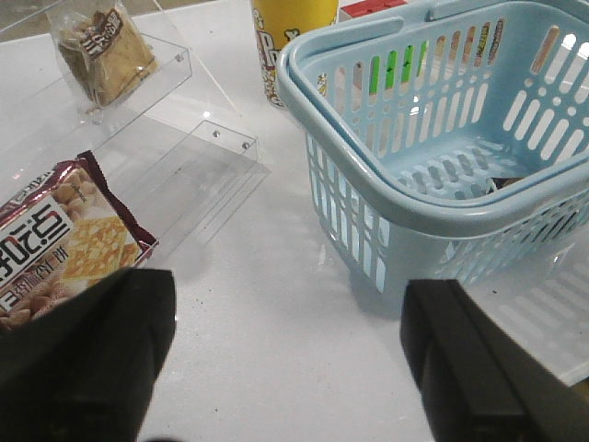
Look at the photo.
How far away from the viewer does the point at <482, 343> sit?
Close to 8.4 centimetres.

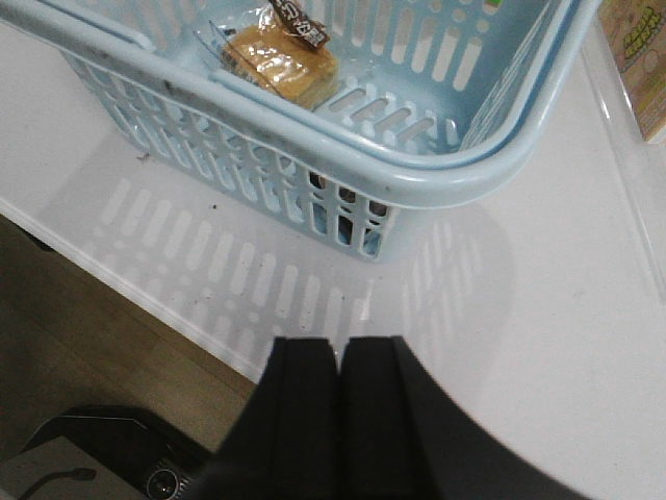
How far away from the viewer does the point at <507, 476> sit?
Close to 6.8 centimetres.

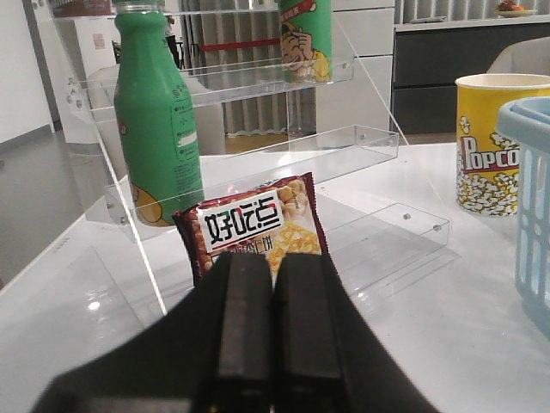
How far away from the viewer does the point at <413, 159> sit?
Close to 83.2 centimetres.

